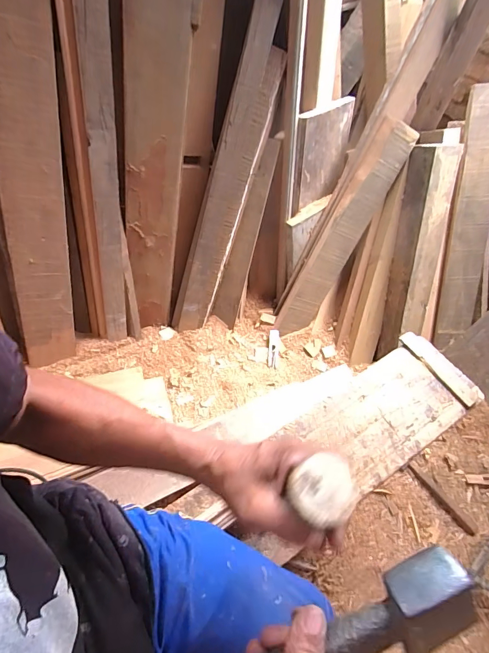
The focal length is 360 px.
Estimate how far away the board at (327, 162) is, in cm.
98.0
